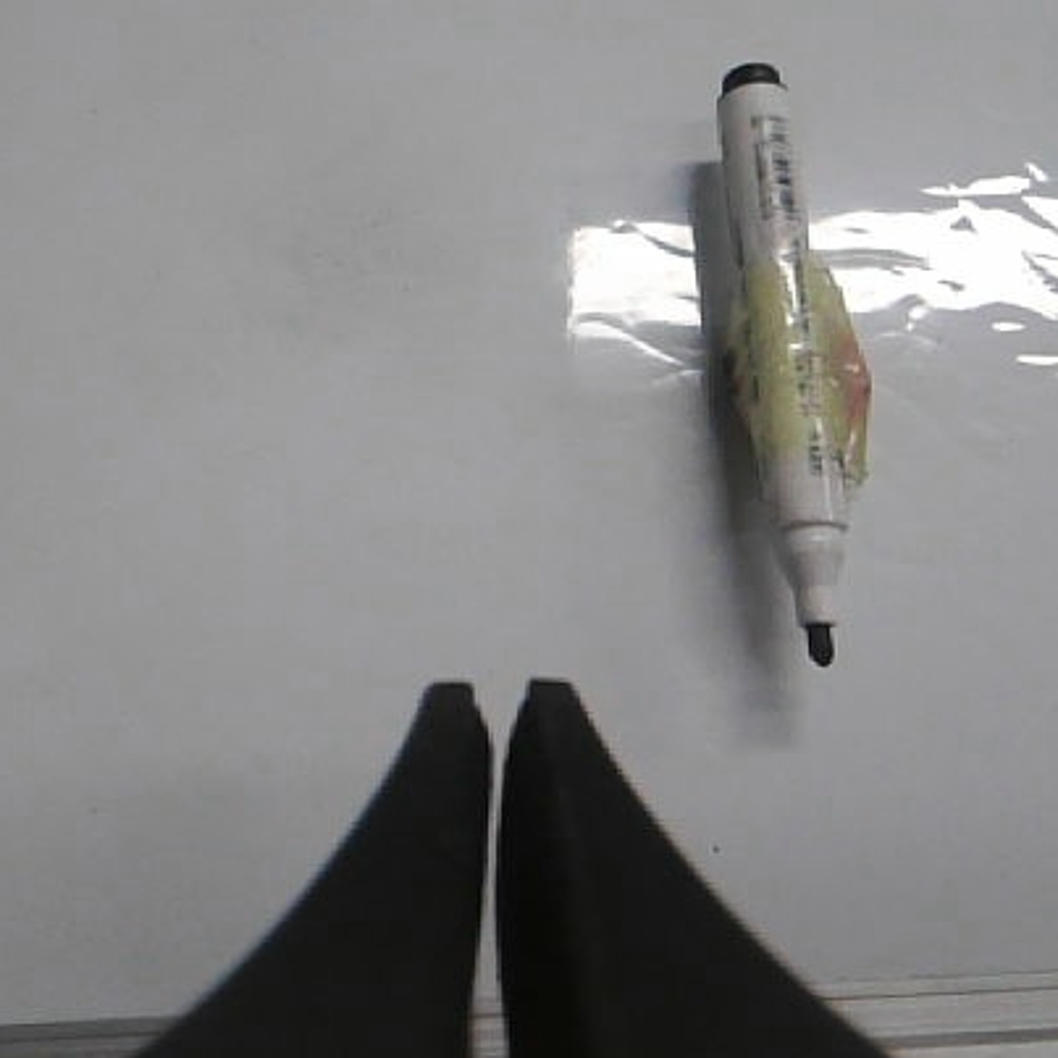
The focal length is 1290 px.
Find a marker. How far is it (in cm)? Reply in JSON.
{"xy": [802, 381], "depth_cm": 25.4}
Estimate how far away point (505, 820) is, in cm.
10.0
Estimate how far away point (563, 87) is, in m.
0.31
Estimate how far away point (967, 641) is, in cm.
26.5
